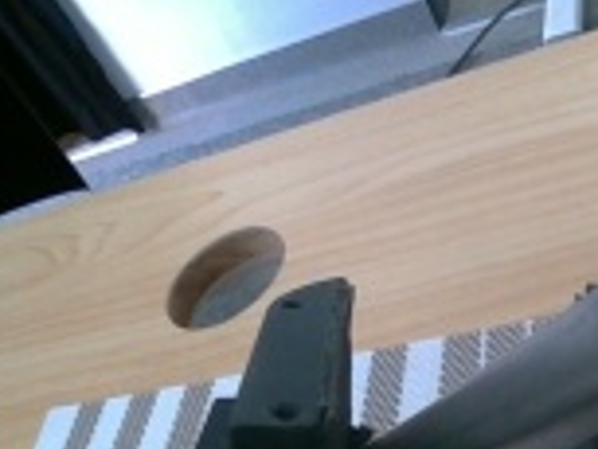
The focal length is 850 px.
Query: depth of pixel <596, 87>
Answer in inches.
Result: I'd estimate 11.2 inches.
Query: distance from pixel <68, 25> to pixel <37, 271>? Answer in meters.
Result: Best guess: 1.675 meters.
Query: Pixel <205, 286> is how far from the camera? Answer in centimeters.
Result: That's 33.7 centimeters.
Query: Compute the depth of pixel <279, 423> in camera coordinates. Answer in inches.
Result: It's about 3.0 inches away.
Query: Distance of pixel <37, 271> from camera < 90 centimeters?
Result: yes
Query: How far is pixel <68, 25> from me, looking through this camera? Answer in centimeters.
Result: Close to 196.1 centimeters.
